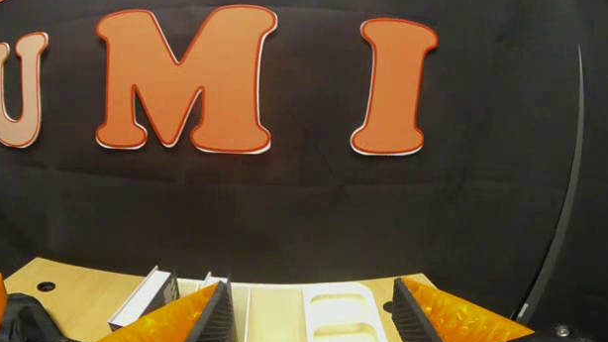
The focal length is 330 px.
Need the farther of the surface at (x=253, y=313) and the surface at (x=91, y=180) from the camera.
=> the surface at (x=91, y=180)
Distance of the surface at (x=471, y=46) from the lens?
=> 54.5 centimeters
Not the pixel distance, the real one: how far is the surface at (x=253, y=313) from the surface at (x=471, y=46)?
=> 69.6 centimeters
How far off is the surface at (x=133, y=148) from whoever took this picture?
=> 54.0 centimeters
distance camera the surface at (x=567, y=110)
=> 61.1 centimeters
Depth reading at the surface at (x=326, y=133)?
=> 56.8 centimeters
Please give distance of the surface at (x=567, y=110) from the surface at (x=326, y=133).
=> 66.7 centimeters
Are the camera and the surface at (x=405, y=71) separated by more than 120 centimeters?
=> no
